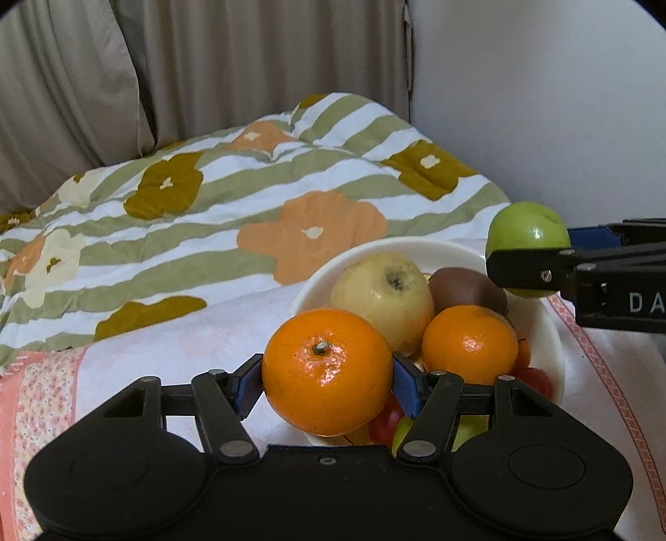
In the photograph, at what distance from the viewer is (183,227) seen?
63.3 cm

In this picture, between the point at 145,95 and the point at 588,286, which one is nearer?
the point at 588,286

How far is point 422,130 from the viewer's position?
1.153 m

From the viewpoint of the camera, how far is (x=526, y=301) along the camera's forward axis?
0.681 ft

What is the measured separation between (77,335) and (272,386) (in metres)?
0.593

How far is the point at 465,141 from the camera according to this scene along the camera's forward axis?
0.932 m

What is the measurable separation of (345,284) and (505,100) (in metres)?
0.887

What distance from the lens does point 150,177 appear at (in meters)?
0.761

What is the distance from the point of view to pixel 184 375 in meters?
0.218

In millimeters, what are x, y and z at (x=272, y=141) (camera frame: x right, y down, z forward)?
(-170, -458, 878)

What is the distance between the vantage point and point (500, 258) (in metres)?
0.123

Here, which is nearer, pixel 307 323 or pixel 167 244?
pixel 307 323

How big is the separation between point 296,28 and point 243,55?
0.732 feet

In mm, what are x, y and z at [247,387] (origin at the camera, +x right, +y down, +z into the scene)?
(-30, 37, 111)

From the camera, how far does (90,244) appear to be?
60.5 cm

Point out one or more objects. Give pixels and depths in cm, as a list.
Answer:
- brown kiwi [465, 286]: 21.1 cm
- white bowl [316, 278]: 22.9 cm
- yellow apple [381, 291]: 18.0 cm
- orange mandarin [326, 370]: 11.8 cm

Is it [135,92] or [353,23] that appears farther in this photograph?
[353,23]

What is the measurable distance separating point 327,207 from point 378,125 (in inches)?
15.67
